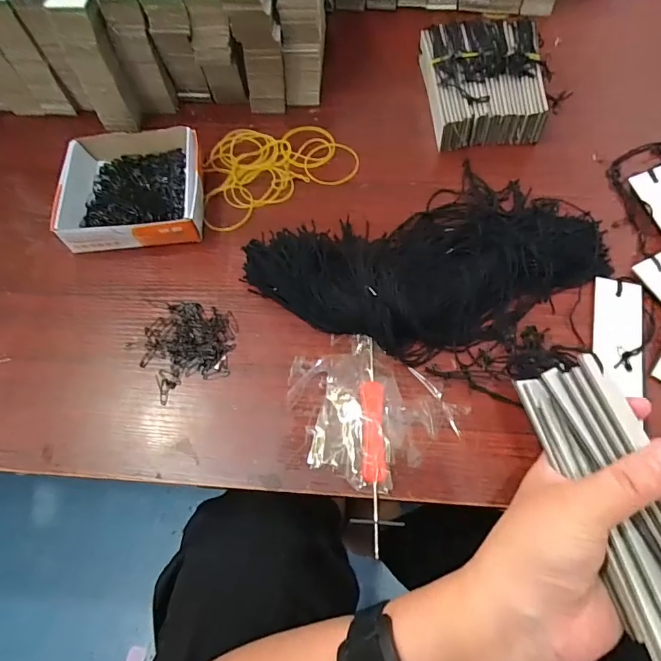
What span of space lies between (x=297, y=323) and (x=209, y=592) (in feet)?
0.670

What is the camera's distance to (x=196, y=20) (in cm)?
36.1

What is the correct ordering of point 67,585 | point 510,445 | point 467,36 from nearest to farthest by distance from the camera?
point 510,445 < point 467,36 < point 67,585

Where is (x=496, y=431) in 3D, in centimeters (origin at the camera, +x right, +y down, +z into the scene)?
(10.9, 6.6, 29.5)

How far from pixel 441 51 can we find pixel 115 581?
4.435 feet

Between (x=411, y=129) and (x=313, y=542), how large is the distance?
0.376m

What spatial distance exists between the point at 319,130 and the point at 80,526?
106.7 cm

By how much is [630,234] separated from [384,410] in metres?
0.249

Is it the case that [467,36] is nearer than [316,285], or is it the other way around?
[316,285]

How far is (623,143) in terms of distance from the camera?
0.405 meters

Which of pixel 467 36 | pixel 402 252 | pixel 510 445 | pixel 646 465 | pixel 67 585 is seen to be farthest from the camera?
pixel 67 585

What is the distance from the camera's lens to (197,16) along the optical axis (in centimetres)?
35.8

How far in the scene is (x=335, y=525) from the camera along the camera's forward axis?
377mm

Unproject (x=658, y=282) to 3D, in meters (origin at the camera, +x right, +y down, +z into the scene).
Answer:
(0.241, -0.035, 0.332)

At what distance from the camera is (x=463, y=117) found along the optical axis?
0.379m

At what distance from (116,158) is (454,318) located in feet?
1.070

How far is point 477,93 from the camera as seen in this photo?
0.387 m

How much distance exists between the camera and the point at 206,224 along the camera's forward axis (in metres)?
0.379

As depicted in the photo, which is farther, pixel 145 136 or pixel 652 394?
pixel 145 136

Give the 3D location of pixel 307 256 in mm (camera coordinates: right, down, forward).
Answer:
(-17, -53, 324)

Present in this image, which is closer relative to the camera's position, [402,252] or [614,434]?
[614,434]

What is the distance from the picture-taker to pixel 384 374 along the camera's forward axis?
315mm

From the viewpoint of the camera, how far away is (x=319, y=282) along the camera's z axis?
0.315 m
